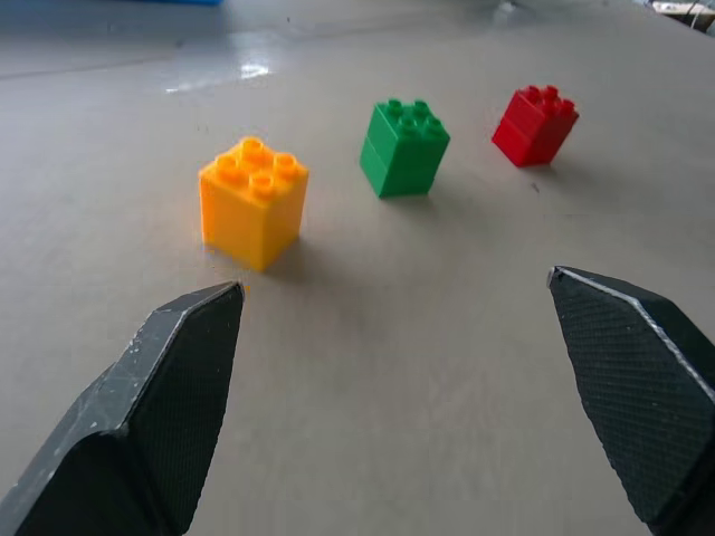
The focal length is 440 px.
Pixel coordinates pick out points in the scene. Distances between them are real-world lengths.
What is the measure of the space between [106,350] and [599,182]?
28.1 cm

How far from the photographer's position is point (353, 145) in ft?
0.826

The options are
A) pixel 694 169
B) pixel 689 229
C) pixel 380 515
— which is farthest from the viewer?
pixel 694 169

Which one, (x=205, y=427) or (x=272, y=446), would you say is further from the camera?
(x=272, y=446)

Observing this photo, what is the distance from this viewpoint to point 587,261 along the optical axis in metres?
0.224

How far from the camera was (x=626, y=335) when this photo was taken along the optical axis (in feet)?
0.247

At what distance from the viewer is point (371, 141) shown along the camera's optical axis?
22.8 centimetres

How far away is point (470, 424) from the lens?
0.152 metres

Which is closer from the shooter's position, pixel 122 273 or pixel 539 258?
pixel 122 273

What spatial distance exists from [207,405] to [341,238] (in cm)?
13.0

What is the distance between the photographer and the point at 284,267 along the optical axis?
0.603ft

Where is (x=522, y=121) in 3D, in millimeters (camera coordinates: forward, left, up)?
(267, -100, 90)

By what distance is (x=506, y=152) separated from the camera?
10.93 inches

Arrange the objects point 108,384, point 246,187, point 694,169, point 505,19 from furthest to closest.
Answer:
1. point 505,19
2. point 694,169
3. point 246,187
4. point 108,384

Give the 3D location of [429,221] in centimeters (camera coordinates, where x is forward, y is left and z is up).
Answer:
(22.2, -3.6, 2.4)

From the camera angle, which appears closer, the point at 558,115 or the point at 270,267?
the point at 270,267

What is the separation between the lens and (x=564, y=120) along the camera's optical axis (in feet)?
0.850

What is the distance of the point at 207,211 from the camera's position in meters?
0.173

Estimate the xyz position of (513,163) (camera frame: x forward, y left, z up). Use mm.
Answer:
(274, -97, 66)

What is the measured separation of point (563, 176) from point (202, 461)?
0.876ft

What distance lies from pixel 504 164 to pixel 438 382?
0.540 feet

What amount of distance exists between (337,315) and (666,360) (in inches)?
4.71

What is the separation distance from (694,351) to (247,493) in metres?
0.112
